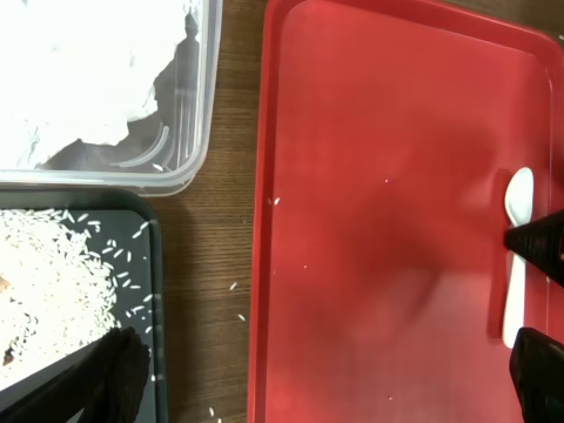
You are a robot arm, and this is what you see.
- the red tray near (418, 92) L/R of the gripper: right
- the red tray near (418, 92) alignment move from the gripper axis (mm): right 74; up 23
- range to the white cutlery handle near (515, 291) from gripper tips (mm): 298
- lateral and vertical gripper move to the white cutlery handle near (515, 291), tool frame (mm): right 166; down 141
